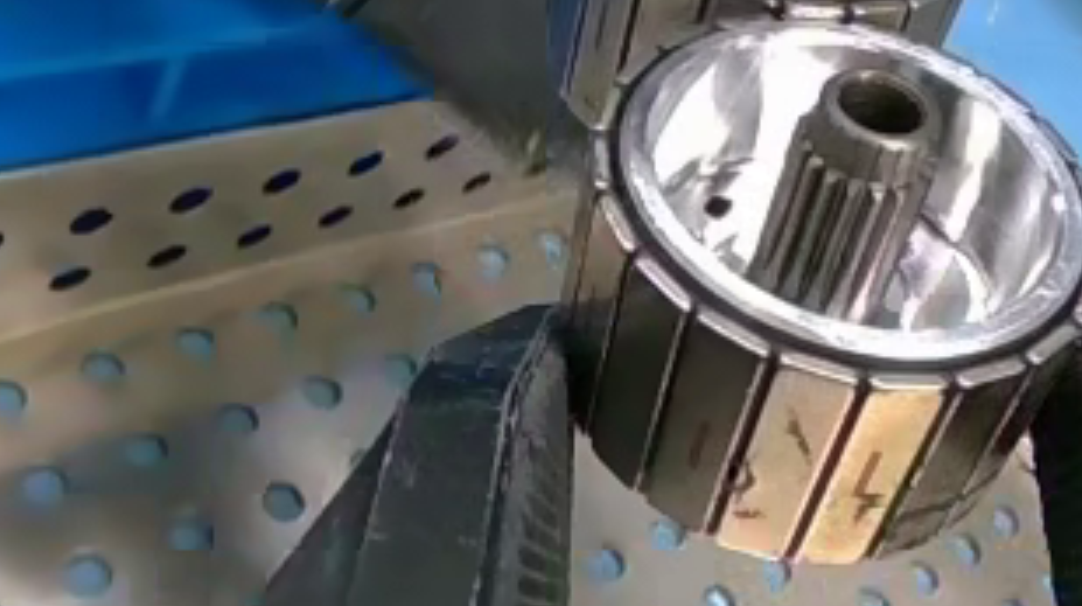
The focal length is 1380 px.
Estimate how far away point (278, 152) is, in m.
0.199
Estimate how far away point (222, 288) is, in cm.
22.2
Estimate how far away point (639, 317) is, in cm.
8.5
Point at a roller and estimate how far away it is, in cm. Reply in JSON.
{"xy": [831, 292], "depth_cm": 8.6}
